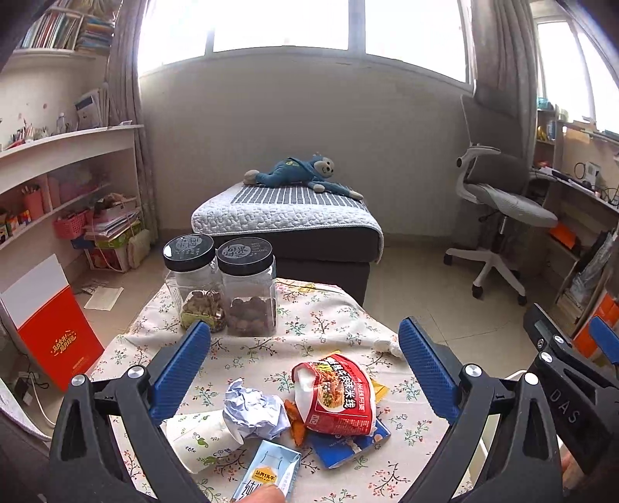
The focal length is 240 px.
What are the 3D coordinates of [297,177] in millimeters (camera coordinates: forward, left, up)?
(908, 28, 309)

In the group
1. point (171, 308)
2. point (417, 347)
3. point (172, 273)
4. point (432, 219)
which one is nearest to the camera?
point (417, 347)

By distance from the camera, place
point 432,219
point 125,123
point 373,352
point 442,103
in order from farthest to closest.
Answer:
point 432,219, point 442,103, point 125,123, point 373,352

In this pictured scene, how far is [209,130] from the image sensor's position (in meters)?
1.05

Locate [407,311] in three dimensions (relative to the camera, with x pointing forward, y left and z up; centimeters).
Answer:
(87.0, -41.0, -22.0)

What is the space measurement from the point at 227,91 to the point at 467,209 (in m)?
1.50

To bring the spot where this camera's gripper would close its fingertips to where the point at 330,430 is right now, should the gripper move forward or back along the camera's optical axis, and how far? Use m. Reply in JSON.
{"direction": "forward", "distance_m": 0.100}

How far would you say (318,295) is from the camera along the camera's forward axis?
507 mm

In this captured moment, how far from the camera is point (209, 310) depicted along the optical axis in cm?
40.4

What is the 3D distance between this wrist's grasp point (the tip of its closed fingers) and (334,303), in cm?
37.6

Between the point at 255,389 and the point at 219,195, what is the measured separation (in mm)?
687

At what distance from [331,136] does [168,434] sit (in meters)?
1.25

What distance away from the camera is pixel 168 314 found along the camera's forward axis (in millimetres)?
437

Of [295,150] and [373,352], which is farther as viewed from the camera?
[295,150]

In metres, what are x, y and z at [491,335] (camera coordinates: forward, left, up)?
(0.709, -0.761, -0.323)

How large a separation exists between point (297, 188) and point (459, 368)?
889 millimetres

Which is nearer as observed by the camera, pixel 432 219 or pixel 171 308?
pixel 171 308

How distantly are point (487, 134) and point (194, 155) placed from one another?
5.290 ft

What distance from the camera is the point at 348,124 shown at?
1.06 m

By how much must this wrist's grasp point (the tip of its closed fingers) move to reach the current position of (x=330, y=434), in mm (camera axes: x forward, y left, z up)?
(111, -33, -192)

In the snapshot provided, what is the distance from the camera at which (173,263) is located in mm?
331

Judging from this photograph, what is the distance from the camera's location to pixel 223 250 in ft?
1.23

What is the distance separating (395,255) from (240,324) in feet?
3.57

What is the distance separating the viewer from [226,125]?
41.13 inches

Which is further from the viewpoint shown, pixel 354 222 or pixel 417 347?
pixel 354 222

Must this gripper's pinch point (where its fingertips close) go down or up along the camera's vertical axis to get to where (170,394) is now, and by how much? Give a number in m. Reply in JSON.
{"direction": "down", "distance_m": 0.017}

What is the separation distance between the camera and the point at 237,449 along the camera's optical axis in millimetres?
225
